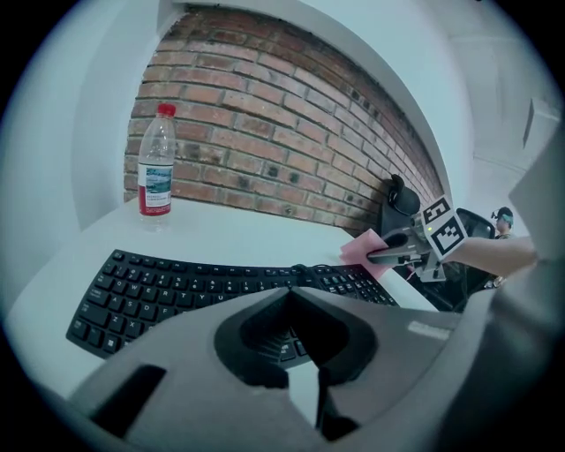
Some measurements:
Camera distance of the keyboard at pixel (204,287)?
Somewhere near 12 centimetres.

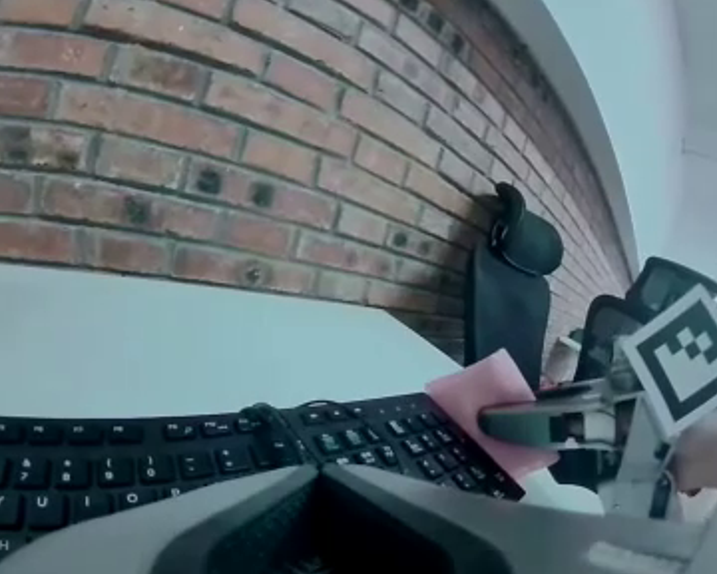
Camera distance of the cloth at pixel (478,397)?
Somewhere near 25 centimetres.

